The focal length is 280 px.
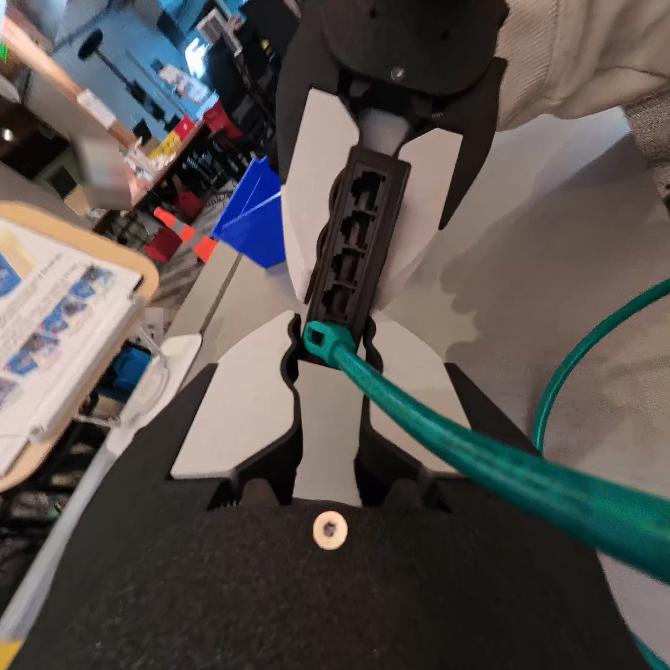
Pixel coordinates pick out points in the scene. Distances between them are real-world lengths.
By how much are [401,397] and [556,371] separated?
0.16 m

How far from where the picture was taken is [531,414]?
17.7 centimetres

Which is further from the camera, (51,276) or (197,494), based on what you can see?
(51,276)

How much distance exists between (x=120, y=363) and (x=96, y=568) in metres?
2.40

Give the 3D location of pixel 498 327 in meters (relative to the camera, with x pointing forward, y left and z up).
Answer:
(0.217, -0.126, 0.006)

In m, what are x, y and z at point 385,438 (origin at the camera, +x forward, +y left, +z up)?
(0.069, -0.012, -0.025)

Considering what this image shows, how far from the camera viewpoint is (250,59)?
9.088 ft

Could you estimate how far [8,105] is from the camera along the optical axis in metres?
4.89

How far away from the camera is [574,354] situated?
0.543 ft

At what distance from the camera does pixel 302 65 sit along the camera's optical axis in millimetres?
119

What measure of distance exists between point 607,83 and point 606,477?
25.2 cm

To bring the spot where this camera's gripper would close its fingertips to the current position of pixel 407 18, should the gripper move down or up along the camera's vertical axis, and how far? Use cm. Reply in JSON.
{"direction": "up", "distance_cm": 11.8}

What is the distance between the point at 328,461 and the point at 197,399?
0.19 meters

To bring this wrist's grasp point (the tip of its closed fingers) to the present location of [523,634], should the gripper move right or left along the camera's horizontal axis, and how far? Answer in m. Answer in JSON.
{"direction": "right", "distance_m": 0.027}

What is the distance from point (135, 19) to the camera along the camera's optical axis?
4.75 m

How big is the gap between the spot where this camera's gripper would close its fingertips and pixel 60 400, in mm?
389

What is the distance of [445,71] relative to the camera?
0.12 metres

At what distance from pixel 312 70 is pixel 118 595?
172mm

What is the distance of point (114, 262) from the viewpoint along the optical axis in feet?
1.39

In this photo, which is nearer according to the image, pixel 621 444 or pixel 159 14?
pixel 621 444

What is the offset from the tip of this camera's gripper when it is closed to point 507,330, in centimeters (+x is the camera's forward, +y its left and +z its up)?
(6.8, -13.1, -0.6)

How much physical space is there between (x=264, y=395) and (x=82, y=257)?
0.49 metres

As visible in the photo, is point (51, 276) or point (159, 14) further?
point (159, 14)

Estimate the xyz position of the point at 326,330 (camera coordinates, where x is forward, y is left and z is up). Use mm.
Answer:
(98, 3, 1)

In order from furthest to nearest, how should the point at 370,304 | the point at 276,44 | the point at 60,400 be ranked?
1. the point at 276,44
2. the point at 60,400
3. the point at 370,304

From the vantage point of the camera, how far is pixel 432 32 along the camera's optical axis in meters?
0.11

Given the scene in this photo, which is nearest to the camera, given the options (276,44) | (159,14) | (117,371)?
(276,44)
